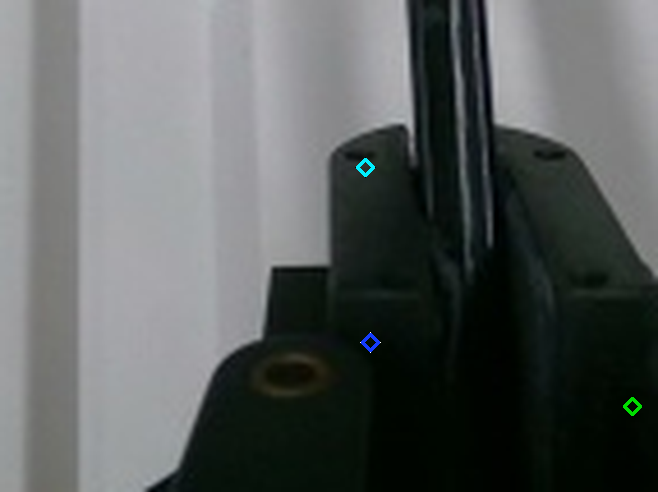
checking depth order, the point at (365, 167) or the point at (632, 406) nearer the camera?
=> point at (632, 406)
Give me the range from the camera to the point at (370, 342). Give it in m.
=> 0.077
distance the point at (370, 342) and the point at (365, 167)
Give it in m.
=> 0.028
